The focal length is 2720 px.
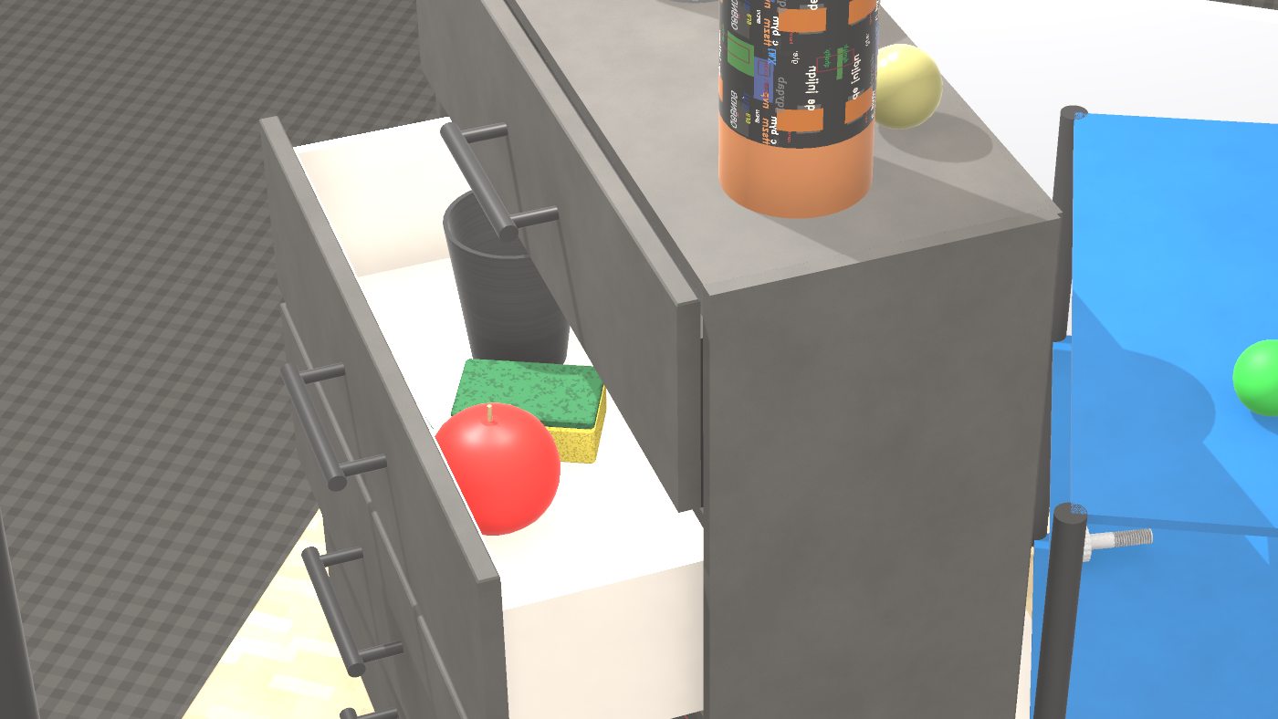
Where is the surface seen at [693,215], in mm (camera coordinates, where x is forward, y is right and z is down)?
(1316, 26, -70)

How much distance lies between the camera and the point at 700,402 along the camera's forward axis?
1316 millimetres

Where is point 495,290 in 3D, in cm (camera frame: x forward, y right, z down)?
(161.8, -8.6, -4.1)

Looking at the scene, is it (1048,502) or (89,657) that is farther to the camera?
(89,657)

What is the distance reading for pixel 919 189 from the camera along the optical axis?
133.2 centimetres

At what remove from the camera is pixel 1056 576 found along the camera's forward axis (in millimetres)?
1469

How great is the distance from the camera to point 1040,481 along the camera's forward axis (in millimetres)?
1951

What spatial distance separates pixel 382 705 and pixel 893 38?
0.617 metres

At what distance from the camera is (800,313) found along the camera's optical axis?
1.287 m

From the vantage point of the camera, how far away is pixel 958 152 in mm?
1358

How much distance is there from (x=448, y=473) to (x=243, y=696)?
21.02 inches

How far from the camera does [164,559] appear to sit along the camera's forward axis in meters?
2.945

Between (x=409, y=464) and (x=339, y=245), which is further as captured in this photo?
(x=339, y=245)

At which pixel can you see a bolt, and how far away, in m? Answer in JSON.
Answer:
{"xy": [1115, 540], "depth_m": 1.685}

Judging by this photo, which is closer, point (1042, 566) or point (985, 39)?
point (1042, 566)

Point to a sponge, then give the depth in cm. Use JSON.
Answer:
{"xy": [544, 397], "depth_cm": 160.4}

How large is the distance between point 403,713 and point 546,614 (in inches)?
15.35

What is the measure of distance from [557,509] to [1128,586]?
0.367 m

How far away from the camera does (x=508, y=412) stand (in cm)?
153.3
